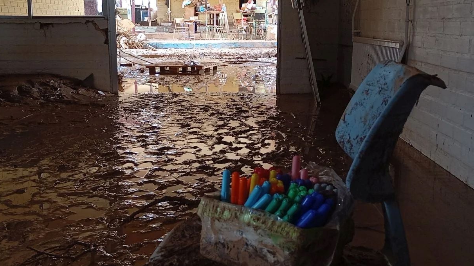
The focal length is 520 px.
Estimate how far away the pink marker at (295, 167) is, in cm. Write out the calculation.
Edges: (297, 155), (294, 179)
True size across the view ~ 9.4 cm
Size in pixels = sqrt((297 - 294)**2 + (179 - 155)**2) = 24 px
Depth = focal length * true size / size in pixels = 520 * 9.4 / 24 = 203.7 cm
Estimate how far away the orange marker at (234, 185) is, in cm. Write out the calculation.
Edges: (236, 171), (234, 203)
True size across the view ~ 11.3 cm
Size in pixels = sqrt((236 - 234)**2 + (203 - 171)**2) = 32 px
Depth = focal length * true size / size in pixels = 520 * 11.3 / 32 = 183.6 cm
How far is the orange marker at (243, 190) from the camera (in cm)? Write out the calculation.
Edges: (244, 176), (242, 205)
True size across the view ~ 9.8 cm
Size in pixels = sqrt((244 - 242)**2 + (205 - 176)**2) = 29 px
Depth = focal length * true size / size in pixels = 520 * 9.8 / 29 = 175.7 cm
